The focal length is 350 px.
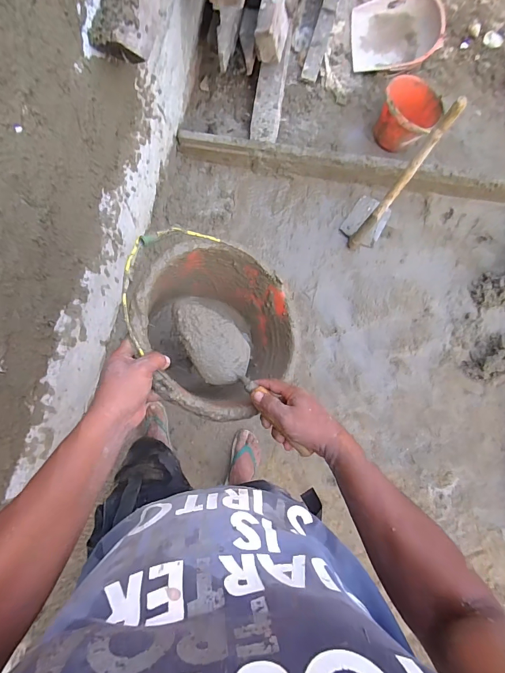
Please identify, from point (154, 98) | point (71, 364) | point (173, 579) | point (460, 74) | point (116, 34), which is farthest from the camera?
point (460, 74)

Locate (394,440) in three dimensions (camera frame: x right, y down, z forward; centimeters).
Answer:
(57.3, 42.1, 141.6)

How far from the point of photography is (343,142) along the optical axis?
1.639 m

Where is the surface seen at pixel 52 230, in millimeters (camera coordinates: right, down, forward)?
(-469, -248, 821)

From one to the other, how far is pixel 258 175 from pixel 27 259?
1.142 m

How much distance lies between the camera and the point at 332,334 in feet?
4.895

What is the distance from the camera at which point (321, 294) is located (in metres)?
1.527

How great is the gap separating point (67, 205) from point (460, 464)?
1613 millimetres

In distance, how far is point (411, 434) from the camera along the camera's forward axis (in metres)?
1.425

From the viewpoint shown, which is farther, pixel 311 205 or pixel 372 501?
pixel 311 205

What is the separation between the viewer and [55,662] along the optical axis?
0.203m

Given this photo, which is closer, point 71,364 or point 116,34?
point 116,34

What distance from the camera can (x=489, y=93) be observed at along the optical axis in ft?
5.754

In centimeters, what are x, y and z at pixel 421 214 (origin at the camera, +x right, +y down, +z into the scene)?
(77.0, -55.5, 159.1)

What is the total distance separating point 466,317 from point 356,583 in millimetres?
1384

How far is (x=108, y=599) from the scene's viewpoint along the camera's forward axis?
28.2 centimetres

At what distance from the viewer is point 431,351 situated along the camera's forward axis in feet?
4.828

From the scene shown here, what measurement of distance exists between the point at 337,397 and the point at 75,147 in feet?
3.968

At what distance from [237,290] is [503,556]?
1.518 m

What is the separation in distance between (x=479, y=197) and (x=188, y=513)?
69.78 inches

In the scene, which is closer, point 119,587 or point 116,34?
point 119,587

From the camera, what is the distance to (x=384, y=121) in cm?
154.8

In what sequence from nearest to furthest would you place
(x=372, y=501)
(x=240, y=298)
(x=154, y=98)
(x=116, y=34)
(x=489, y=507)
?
(x=372, y=501) < (x=240, y=298) < (x=116, y=34) < (x=154, y=98) < (x=489, y=507)
